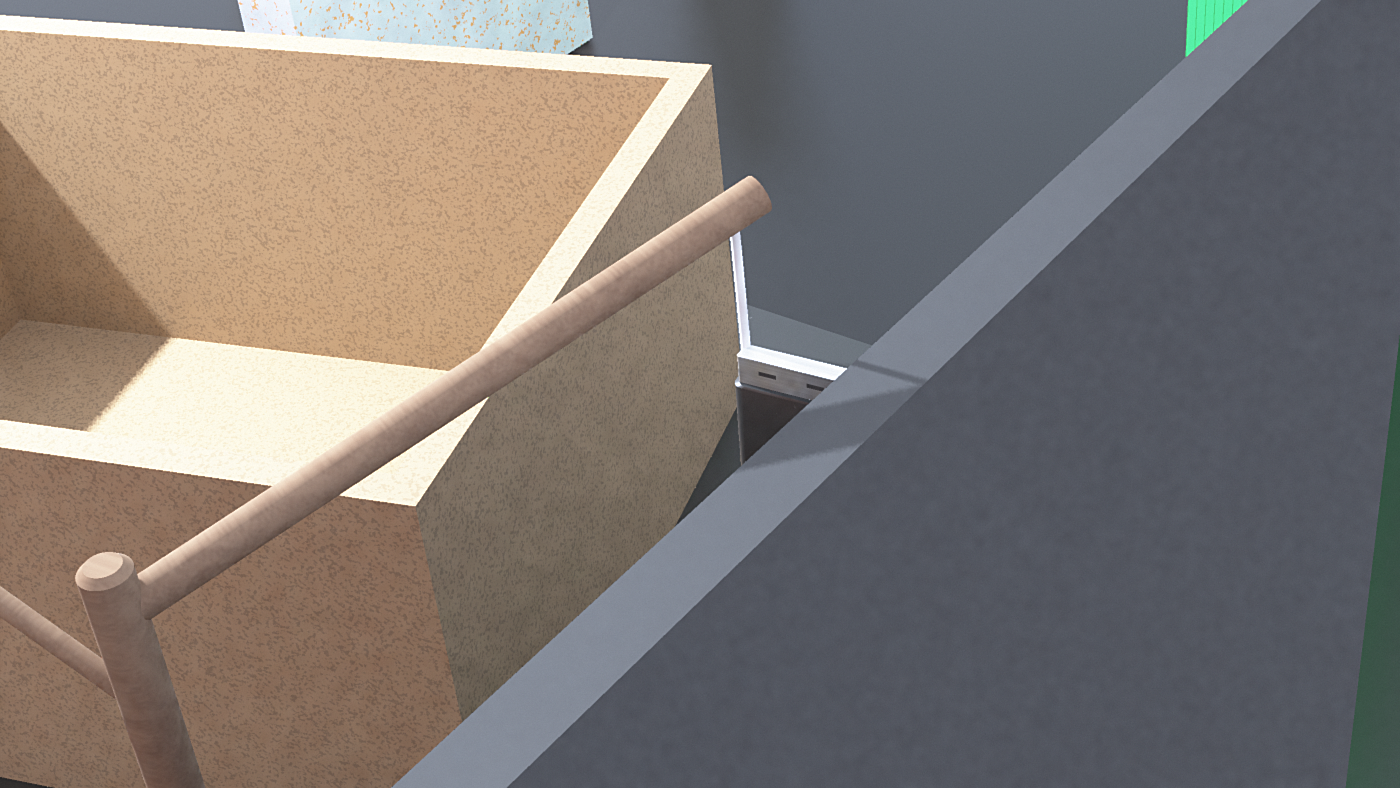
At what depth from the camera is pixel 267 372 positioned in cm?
104.0

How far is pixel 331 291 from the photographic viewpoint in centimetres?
102.1

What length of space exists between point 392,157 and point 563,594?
0.842ft

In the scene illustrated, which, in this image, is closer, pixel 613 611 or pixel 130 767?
pixel 613 611

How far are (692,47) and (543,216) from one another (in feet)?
6.31

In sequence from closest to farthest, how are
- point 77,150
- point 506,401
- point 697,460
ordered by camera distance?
1. point 506,401
2. point 697,460
3. point 77,150

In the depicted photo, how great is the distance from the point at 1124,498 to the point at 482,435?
21.1cm

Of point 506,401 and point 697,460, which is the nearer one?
point 506,401

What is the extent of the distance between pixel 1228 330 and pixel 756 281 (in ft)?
5.51

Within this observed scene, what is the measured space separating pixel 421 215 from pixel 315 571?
30.6 centimetres

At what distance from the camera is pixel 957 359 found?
0.53 meters

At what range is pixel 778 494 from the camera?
19.34 inches

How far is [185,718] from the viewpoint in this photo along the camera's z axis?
77.2 centimetres

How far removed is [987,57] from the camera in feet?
8.99

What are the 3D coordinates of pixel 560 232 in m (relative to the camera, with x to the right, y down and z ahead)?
(-0.062, -0.072, 0.956)

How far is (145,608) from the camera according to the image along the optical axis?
482 millimetres

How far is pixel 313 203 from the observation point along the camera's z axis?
0.99 meters

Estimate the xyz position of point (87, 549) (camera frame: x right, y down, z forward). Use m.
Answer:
(-0.210, 0.053, 0.734)

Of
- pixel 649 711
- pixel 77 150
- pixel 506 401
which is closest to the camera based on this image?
pixel 649 711

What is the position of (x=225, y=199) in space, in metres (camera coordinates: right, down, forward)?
(-0.223, -0.092, 1.008)

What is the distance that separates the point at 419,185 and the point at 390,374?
108mm

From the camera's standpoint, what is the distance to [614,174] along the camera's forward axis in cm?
82.8
